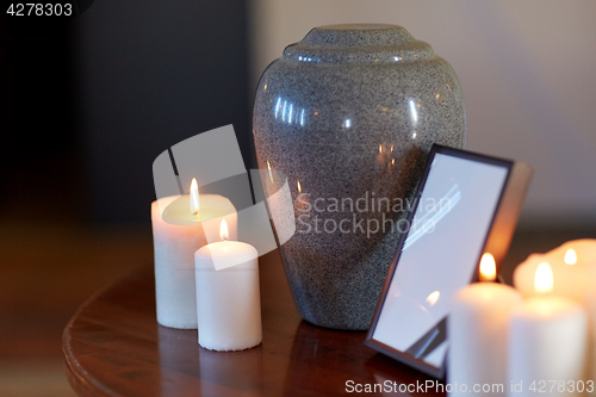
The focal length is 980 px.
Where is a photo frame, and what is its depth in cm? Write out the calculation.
Position in the image: (446, 249)
Opposite edges: (393, 357), (491, 156)
Span in pixels = √((491 - 393)² + (357 - 156)²) = 224 px
Actual span ≈ 17.9 cm
Depth = focal length · actual span / span in pixels = 980 · 17.9 / 224 = 78.3 cm
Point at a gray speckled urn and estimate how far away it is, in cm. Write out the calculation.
Position in the image: (351, 156)
Opposite edges: (324, 326), (372, 25)
Span in pixels = √((372 - 324)² + (326 - 25)²) = 305 px
Actual span ≈ 25.9 cm
Depth = focal length · actual span / span in pixels = 980 · 25.9 / 305 = 83.2 cm
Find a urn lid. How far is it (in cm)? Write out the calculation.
Position in the image: (358, 45)
Opposite edges: (284, 50), (428, 44)
Span in pixels = √((428 - 284)² + (50 - 44)²) = 144 px
Actual span ≈ 12.5 cm
Depth = focal length · actual span / span in pixels = 980 · 12.5 / 144 = 85.1 cm
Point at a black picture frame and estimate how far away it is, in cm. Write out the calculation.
Position in the image: (491, 244)
Opposite edges: (396, 359), (508, 161)
Span in pixels = √((508 - 396)² + (359 - 161)²) = 227 px
Actual span ≈ 17.6 cm
Depth = focal length · actual span / span in pixels = 980 · 17.6 / 227 = 76.0 cm
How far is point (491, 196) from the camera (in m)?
0.760
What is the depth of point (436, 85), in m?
0.836
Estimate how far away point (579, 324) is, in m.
0.689
